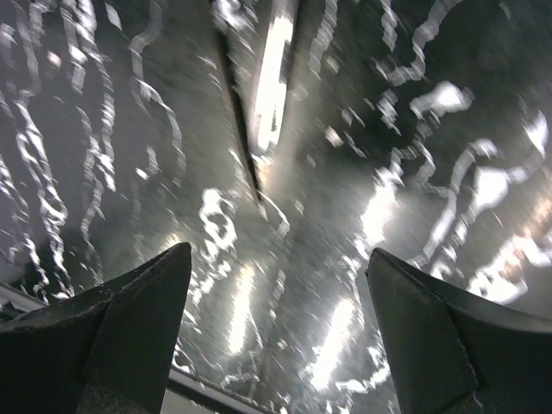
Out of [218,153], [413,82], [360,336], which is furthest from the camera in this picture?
[360,336]

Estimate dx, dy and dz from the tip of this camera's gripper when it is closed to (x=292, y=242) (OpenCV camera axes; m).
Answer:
(0.010, 0.001, 0.067)

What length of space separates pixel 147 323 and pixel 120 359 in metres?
0.017

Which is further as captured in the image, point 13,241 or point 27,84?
point 13,241

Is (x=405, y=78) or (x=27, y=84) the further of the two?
(x=27, y=84)

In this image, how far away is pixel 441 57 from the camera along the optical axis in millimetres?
147

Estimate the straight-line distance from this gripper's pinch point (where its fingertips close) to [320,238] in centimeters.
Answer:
6.5

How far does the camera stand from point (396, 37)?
15.0 centimetres

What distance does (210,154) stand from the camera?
20.9cm

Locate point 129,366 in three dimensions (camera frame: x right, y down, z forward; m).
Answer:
(-0.041, 0.042, 0.091)

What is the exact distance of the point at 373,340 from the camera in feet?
0.749

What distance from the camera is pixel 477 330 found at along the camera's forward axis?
0.217ft

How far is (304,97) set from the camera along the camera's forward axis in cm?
17.5

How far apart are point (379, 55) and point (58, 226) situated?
0.289m

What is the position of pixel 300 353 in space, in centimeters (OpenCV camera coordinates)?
(1.6, 10.9, 25.8)

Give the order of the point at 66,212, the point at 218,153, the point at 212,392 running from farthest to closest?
the point at 212,392
the point at 66,212
the point at 218,153

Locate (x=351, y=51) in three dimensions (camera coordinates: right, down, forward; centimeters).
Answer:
(3.4, -7.5, 15.8)

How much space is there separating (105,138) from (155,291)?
0.542ft

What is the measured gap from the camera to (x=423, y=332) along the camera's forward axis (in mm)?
91

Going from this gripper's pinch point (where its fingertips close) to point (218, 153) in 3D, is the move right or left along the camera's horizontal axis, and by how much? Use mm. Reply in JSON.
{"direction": "left", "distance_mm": 35}

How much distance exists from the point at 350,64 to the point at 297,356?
0.688 ft

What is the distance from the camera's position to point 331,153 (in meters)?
0.182

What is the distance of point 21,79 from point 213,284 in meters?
0.199

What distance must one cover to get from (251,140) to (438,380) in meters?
0.150

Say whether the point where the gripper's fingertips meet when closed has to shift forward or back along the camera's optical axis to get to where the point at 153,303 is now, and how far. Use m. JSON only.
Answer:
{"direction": "back", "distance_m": 0.042}

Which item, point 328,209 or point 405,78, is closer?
point 405,78

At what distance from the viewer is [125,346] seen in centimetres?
8.8
